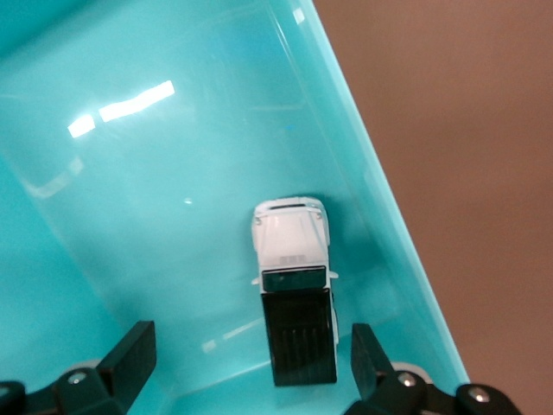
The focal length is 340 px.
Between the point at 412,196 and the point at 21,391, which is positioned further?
the point at 412,196

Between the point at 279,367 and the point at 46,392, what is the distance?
0.471 feet

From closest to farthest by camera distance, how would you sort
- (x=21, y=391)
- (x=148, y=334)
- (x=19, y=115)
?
(x=21, y=391) < (x=148, y=334) < (x=19, y=115)

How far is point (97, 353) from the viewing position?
0.258 meters

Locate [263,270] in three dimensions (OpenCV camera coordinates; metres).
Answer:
(-0.009, 0.040, 0.216)

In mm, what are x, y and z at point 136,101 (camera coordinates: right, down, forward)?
(-99, -75, 232)

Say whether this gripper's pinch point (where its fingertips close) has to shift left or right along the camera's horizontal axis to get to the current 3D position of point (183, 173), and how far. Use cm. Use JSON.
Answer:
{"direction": "left", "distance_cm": 5.9}

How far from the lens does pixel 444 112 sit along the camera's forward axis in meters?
0.225

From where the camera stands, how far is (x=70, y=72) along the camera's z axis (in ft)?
0.751

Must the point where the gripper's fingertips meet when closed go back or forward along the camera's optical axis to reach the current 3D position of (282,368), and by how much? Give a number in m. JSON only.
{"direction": "forward", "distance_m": 0.055}

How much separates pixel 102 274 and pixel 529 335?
0.347 metres

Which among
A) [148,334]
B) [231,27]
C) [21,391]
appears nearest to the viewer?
[21,391]

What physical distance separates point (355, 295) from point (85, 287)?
21.6 centimetres

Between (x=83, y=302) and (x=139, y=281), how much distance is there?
0.146 ft

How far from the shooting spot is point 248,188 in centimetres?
24.5

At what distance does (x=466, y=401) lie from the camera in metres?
0.094

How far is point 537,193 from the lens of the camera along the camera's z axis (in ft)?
0.774

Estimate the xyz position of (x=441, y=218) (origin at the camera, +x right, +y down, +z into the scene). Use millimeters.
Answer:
(120, 7, 244)

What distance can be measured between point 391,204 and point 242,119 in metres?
0.128

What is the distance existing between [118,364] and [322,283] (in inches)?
4.85

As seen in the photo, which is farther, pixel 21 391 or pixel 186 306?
pixel 186 306

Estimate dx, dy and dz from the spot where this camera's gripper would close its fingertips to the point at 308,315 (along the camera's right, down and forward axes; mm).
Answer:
(30, 6, 43)

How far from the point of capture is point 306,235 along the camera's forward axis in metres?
0.216

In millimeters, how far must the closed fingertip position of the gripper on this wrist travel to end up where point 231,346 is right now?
135

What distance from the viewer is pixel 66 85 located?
231mm

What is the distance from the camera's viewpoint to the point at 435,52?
8.50 inches

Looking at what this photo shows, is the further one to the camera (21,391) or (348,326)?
(348,326)
